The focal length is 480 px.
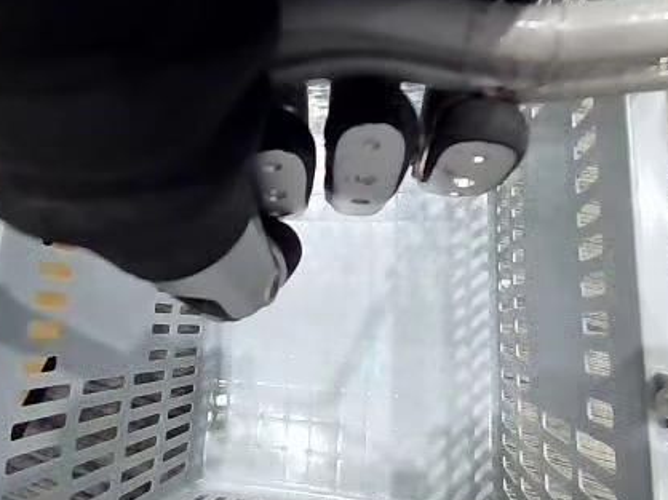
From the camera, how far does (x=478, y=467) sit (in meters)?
0.339

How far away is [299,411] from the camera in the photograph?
1.201 feet

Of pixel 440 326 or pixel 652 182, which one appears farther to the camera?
pixel 440 326

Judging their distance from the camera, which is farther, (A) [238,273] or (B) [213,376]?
(B) [213,376]

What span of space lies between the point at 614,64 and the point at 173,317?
12.34 inches

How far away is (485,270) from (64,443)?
284mm

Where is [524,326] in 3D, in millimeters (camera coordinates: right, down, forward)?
(104, 42, 284)

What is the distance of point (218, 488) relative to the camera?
0.345m

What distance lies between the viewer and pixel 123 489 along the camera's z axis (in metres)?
0.292

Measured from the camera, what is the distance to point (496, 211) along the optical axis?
336mm

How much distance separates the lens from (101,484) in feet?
0.898

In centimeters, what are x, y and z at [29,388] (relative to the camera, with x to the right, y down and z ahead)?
(-15.0, 6.9, 22.4)

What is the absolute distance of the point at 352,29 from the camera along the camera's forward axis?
0.064 meters

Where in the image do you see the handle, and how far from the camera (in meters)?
(603, 43), 0.068 meters

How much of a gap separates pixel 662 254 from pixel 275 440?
0.284m

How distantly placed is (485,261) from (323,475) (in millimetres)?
189

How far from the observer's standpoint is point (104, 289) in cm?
26.5

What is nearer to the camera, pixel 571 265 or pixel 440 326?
pixel 571 265
